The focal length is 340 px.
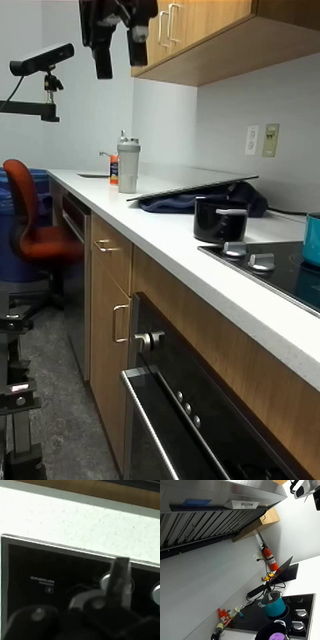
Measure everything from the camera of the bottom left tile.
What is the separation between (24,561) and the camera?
0.526 meters

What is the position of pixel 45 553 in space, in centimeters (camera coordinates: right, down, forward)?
(-4.6, -1.0, 50.9)

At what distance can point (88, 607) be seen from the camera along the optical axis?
0.385 feet

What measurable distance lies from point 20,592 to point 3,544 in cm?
8.3

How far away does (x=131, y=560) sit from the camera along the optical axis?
0.482 metres

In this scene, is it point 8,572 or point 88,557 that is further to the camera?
point 8,572

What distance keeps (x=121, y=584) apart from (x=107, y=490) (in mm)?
437

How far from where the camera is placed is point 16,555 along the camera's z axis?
52.3 cm

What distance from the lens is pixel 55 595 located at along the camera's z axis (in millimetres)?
546

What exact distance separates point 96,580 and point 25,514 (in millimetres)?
135

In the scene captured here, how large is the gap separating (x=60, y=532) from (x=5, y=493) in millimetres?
87

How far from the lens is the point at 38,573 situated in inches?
20.91

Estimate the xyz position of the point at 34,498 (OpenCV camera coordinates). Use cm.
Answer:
(-5.9, -8.1, 47.3)

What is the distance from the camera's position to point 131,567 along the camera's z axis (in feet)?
1.593

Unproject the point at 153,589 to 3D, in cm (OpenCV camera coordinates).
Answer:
(10.5, 4.3, 49.3)

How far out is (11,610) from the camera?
0.584 m

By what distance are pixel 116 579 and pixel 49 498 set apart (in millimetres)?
348

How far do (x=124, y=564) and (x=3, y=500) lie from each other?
0.366m

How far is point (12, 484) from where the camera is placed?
0.483 metres
